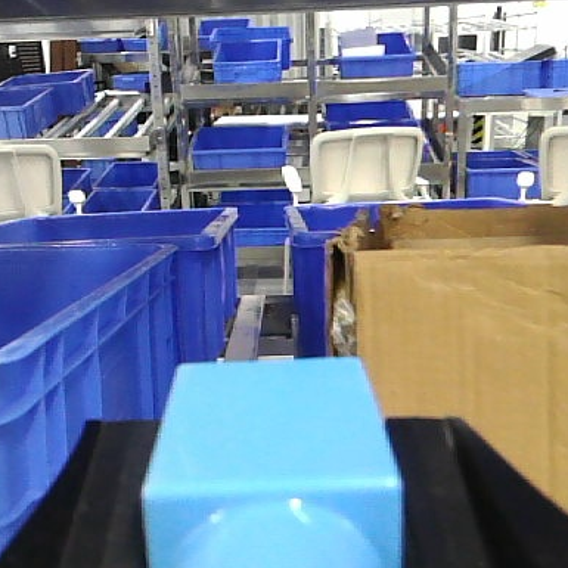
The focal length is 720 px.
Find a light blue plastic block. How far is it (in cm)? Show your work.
Position in the image: (272, 493)
Opposite edges: (143, 505), (402, 505)
Span in the image = 402 - 143 = 259 px
Real span ≈ 3.0 cm
Distance = focal length * real span / span in the image = 720 * 3.0 / 259 = 8.3 cm
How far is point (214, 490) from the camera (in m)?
0.08
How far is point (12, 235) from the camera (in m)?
1.07
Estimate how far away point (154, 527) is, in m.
0.09
